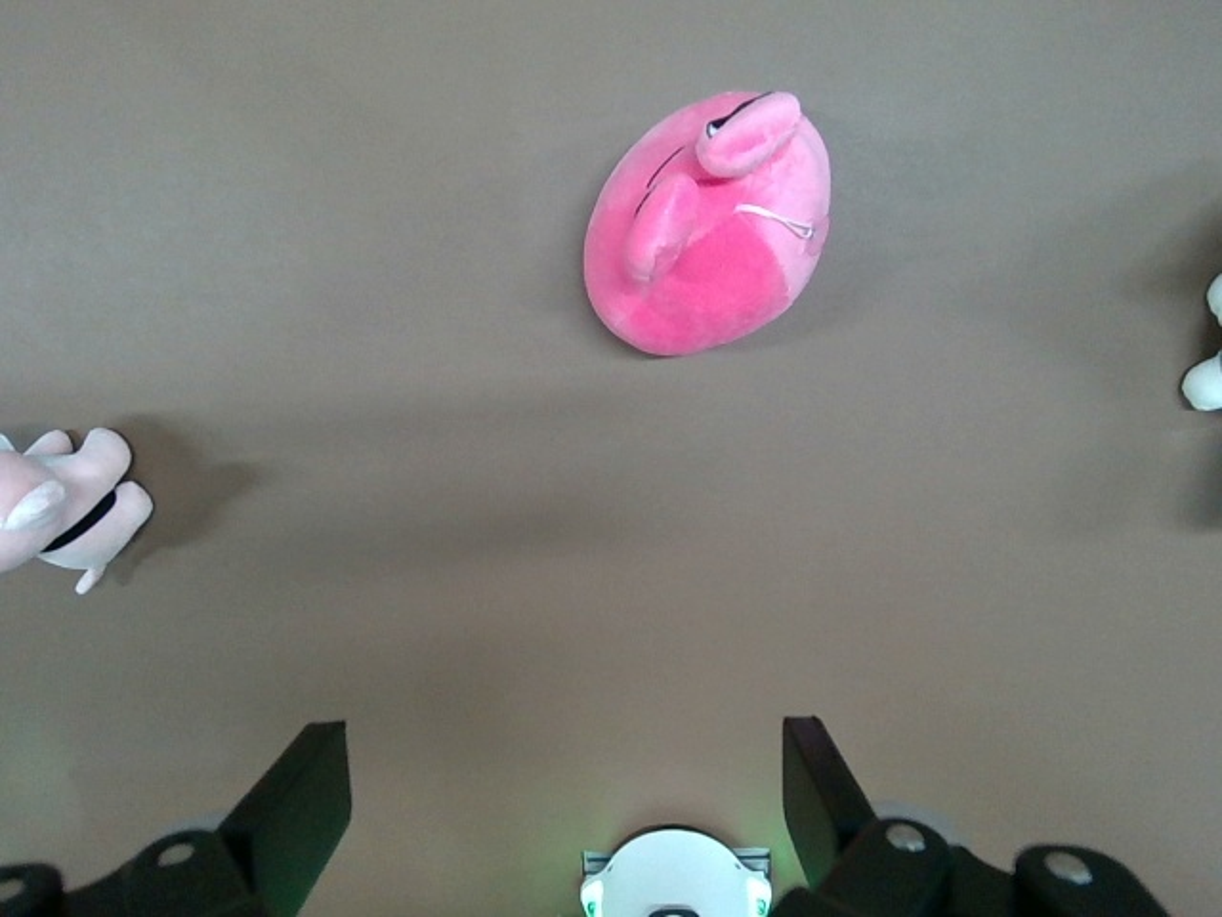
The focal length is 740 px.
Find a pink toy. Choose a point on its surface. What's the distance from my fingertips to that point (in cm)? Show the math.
Where the fingertips would meet: at (566, 730), depth ≈ 16.4 cm
Pink toy: at (707, 234), depth ≈ 44.9 cm
Forward = object depth − fingertip depth = 44.9 − 16.4 = 28.5 cm
Right of the fingertips ≈ 6.7 cm
Down from the fingertips ≈ -19.8 cm
Distance = √(forward² + right² + down²) = √(28.5² + 6.7² + (-19.8)²) = 35.3 cm
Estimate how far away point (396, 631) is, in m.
0.693
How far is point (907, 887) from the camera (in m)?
0.094
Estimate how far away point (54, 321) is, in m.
0.637
